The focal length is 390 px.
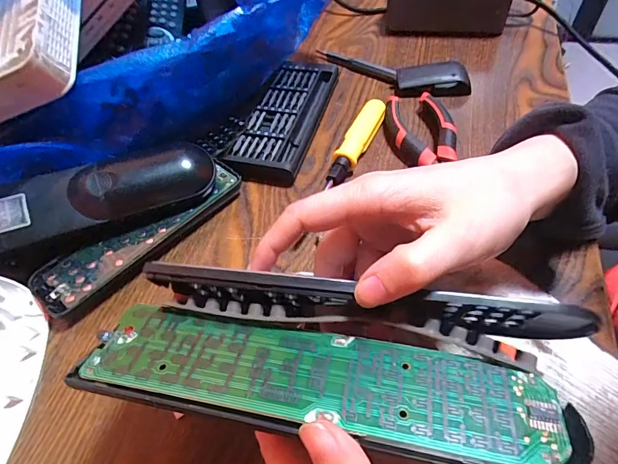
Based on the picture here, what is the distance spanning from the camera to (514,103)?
366 millimetres

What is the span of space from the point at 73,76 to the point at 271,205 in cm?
16.6

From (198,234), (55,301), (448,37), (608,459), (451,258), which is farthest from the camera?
(448,37)

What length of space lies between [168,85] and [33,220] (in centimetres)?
13.9

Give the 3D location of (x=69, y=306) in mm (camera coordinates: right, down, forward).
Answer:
(-150, 47, 248)

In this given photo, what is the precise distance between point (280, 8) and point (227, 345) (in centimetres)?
28.8

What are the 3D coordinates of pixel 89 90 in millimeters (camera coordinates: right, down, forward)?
(-164, -106, 295)

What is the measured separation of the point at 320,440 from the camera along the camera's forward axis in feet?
0.41

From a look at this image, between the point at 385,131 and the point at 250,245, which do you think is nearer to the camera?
the point at 250,245

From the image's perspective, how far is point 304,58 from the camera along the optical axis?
0.43 meters

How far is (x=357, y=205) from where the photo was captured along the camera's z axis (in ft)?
0.59

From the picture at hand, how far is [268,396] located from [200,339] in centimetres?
4.3

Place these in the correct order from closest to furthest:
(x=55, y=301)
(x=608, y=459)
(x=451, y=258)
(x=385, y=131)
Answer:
(x=451, y=258), (x=608, y=459), (x=55, y=301), (x=385, y=131)

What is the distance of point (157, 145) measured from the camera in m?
0.33

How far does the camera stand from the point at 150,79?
0.30 meters

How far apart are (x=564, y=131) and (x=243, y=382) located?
7.87 inches

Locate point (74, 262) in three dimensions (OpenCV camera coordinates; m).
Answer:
(-0.158, 0.021, 0.266)

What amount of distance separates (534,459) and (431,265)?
0.231ft

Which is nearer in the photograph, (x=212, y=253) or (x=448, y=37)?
(x=212, y=253)

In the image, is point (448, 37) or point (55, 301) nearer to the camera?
point (55, 301)

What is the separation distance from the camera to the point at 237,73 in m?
0.34

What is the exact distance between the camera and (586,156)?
196 millimetres

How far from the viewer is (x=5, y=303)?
0.831 feet
